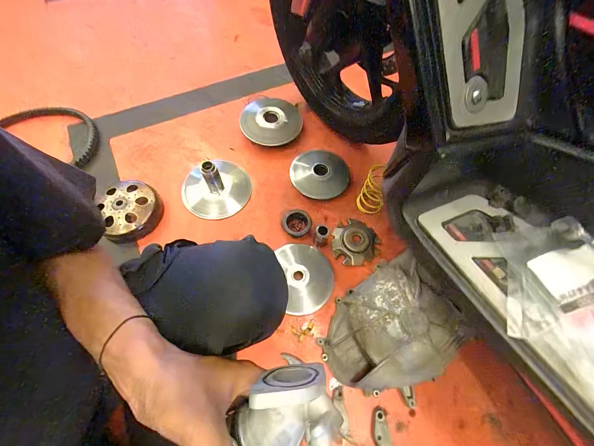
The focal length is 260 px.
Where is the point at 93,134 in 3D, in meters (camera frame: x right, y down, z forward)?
(-0.657, -0.285, 0.837)

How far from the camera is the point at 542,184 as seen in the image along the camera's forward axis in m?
0.267

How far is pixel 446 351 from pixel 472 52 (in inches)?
19.58

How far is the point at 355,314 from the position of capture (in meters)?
0.526

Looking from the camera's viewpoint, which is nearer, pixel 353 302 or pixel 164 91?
pixel 353 302

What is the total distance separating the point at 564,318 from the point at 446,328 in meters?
0.292

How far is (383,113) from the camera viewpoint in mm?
704

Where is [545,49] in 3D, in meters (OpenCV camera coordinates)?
(0.189, -0.132, 0.197)

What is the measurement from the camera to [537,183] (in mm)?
268

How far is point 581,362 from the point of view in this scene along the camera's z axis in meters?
0.207

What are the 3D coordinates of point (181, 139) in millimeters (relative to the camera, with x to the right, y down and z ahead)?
(-355, -256, 796)

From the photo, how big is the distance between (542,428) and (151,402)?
0.671 meters

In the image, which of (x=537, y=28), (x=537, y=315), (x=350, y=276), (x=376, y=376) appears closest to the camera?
(x=537, y=28)

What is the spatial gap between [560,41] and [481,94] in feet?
0.234

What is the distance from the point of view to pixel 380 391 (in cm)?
49.9

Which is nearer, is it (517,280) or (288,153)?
(517,280)

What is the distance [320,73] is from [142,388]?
2.521ft

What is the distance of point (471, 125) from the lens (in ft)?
0.652

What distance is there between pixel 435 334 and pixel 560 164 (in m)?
0.346

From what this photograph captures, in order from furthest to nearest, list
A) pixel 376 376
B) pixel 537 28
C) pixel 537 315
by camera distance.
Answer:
pixel 376 376
pixel 537 315
pixel 537 28

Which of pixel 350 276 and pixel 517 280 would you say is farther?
pixel 350 276

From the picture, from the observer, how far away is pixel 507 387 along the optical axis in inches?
19.74

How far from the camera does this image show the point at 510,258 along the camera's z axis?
0.843 ft
